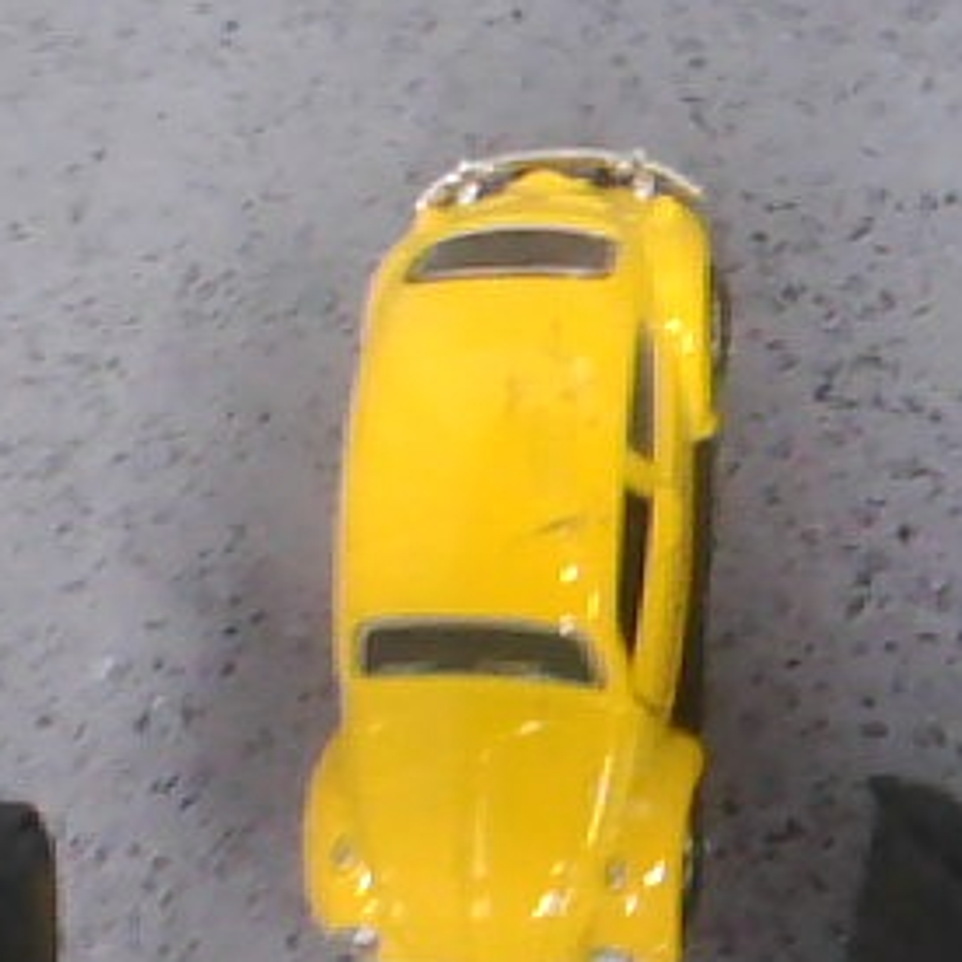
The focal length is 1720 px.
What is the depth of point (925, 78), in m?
0.236
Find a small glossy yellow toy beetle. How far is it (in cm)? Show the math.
Pixel: (512, 764)
Endpoints: (336, 556), (699, 579)
Span in pixels = sqrt((699 - 336)^2 + (579 - 556)^2) = 364 px
True span: about 4.5 cm
Distance = focal length * true span / span in pixels = 1720 * 4.5 / 364 = 21.3 cm
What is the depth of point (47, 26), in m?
0.276
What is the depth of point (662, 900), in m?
0.200
